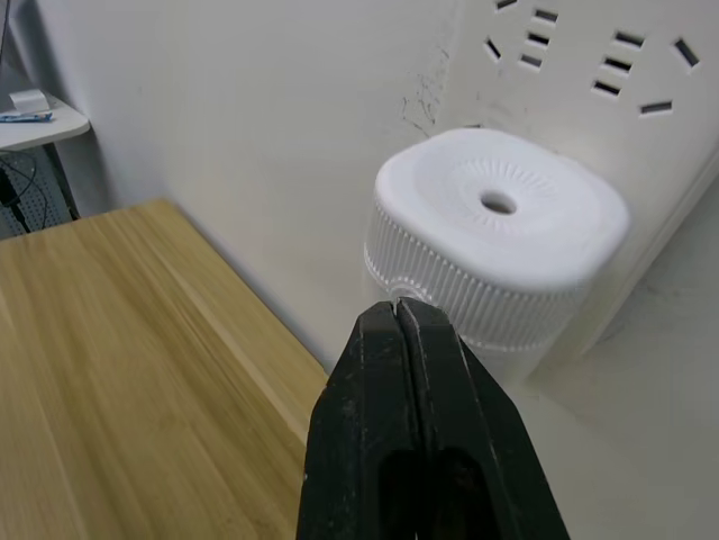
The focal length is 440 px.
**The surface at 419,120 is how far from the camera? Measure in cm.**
20.1 centimetres

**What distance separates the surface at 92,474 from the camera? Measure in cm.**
29.9 centimetres

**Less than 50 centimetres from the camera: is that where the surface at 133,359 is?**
yep

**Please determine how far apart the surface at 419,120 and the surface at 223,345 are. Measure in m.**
0.283 metres

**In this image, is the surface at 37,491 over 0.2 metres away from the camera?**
yep

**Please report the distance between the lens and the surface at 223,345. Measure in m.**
0.398 metres

